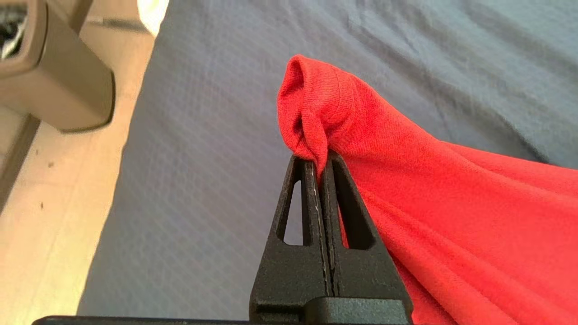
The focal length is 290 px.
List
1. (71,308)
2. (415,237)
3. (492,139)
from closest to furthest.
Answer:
(415,237), (492,139), (71,308)

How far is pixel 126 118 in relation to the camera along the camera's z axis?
3.183ft

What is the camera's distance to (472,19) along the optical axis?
246mm

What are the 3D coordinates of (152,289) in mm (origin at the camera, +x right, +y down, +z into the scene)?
(-86, 78, 184)

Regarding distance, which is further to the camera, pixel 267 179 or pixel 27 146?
pixel 27 146

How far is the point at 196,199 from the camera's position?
0.20 m

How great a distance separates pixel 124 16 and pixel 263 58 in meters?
1.12

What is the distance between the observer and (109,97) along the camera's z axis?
0.96 meters

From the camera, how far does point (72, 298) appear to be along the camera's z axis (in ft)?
2.66

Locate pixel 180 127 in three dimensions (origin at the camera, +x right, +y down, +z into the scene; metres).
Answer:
(-0.082, -0.029, 0.222)

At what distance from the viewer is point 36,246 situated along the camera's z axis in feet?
2.79

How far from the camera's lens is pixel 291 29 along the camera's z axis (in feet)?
0.81

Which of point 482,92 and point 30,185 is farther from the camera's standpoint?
point 30,185

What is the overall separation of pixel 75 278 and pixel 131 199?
2.737 ft

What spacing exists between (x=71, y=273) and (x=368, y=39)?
991 mm

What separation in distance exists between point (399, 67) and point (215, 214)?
0.592 ft

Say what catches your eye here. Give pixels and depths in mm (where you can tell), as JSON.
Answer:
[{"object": "garment", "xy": [325, 122]}, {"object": "bin", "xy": [54, 85], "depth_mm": 755}]

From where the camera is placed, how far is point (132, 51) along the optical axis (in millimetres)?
1032
